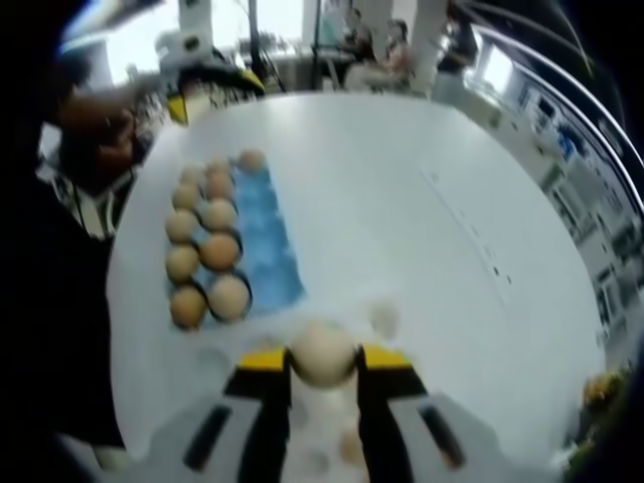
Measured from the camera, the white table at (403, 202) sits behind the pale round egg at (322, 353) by 19.4 cm.
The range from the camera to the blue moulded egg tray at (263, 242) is 21.1 cm.
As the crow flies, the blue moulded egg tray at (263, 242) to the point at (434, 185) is 29.5 cm.
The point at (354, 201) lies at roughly 28.3 cm from the camera.
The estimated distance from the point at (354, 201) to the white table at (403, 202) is 7.4 cm.
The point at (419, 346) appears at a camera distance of 17.8 cm.
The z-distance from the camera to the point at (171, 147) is 36.4 cm.
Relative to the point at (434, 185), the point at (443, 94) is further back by 105.5 cm.
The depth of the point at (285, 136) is 37.1 cm.
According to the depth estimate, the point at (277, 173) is 30.6 cm from the camera.
